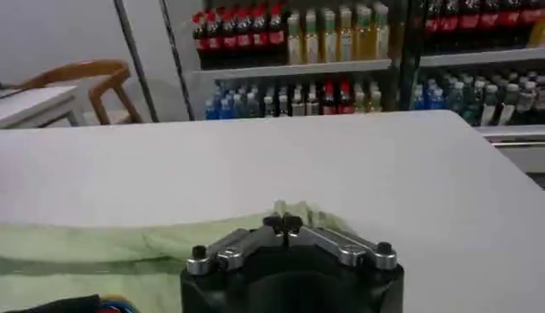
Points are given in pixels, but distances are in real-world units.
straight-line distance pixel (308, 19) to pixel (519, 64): 1.0 metres
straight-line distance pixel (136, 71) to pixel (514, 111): 2.2 metres
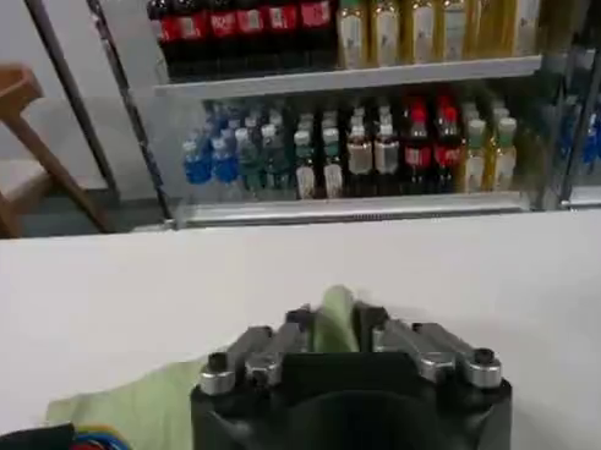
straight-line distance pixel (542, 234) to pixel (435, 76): 0.7 metres
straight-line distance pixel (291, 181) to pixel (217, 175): 0.2 metres
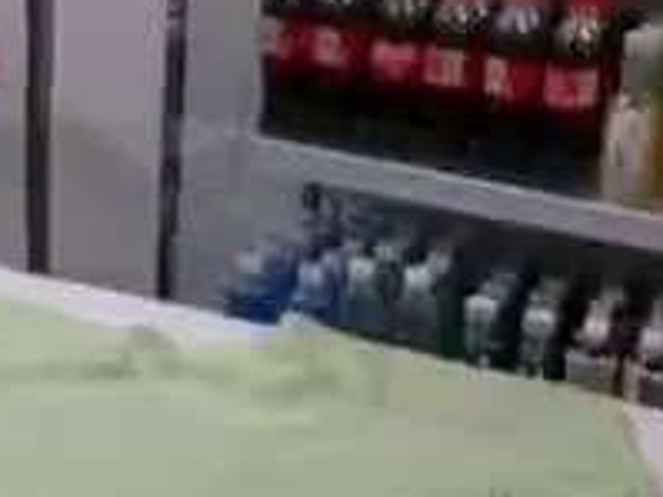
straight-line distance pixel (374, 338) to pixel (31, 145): 1.0 metres
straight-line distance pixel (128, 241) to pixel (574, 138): 1.1 metres
